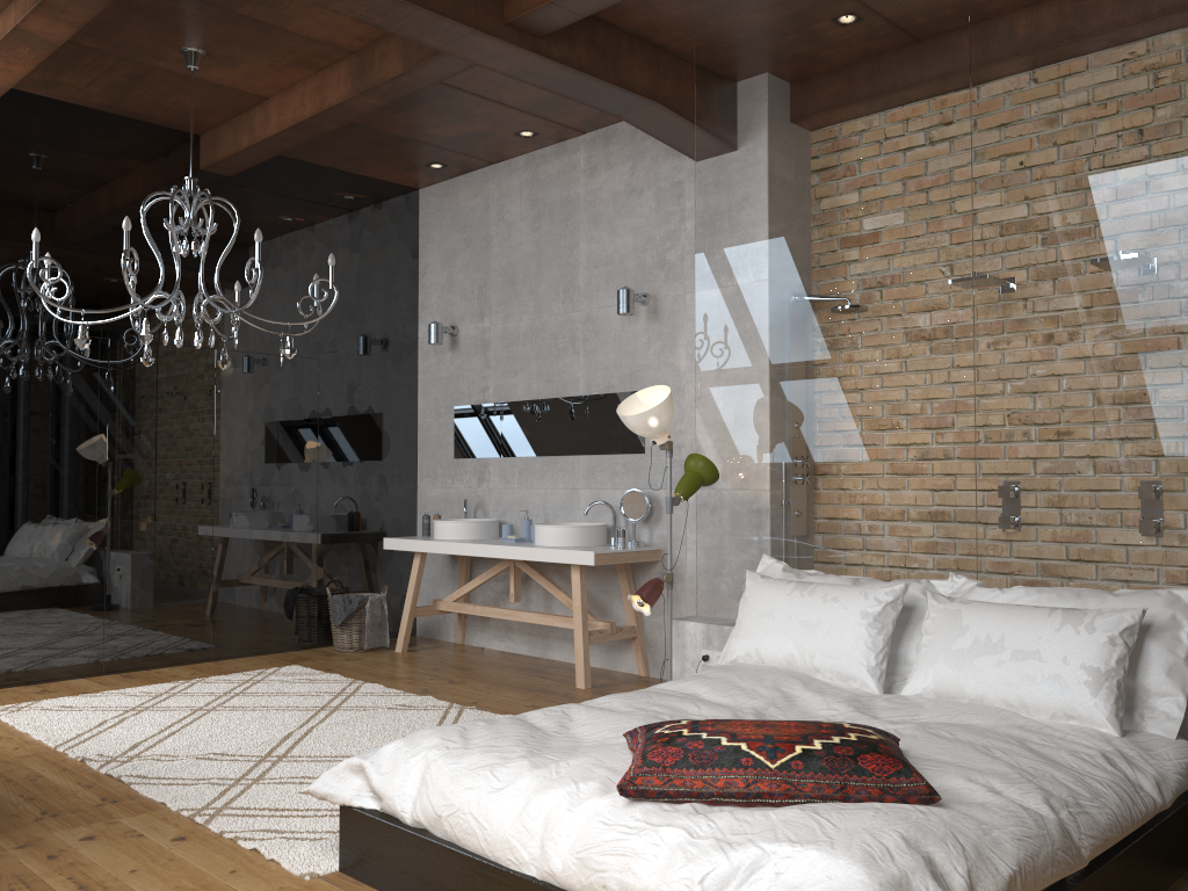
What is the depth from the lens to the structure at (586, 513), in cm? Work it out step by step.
Edges: (584, 509), (616, 546)
Real span parallel to the image plane ~ 29.0 cm
Span in pixels = sqrt((616 - 584)**2 + (546 - 509)**2) = 49 px
Focal length ~ 1030 px
Depth = focal length * real span / span in pixels = 1030 * 29.0 / 49 = 609.6 cm
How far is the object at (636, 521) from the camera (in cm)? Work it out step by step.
Edges: (623, 493), (638, 545)
Real span parallel to the image plane ~ 31.6 cm
Span in pixels = sqrt((638 - 623)**2 + (545 - 493)**2) = 54 px
Depth = focal length * real span / span in pixels = 1030 * 31.6 / 54 = 602.7 cm
